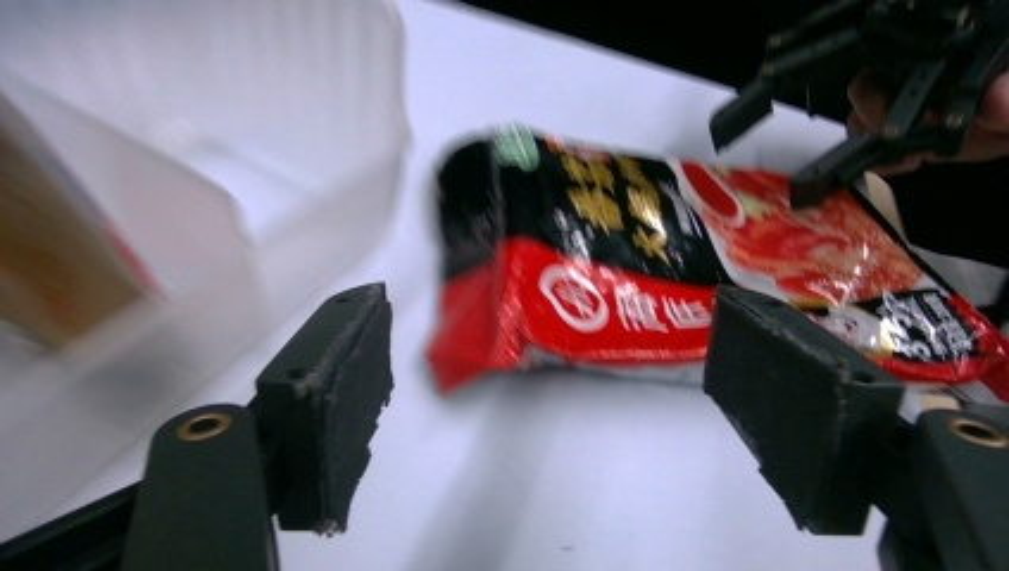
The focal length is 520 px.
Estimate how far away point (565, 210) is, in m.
0.21
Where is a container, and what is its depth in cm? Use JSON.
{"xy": [215, 108], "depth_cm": 24.7}
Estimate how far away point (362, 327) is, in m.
0.08
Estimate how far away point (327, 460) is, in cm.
6.8
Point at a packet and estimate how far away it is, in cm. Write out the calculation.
Location: (598, 234)
Endpoints: (442, 258), (923, 265)
Size in the image = sqrt((923 - 442)**2 + (265 - 258)**2) = 481 px
Actual size ~ 20.5 cm
Distance from the camera = focal length * actual size / size in the image = 520 * 20.5 / 481 = 22.2 cm
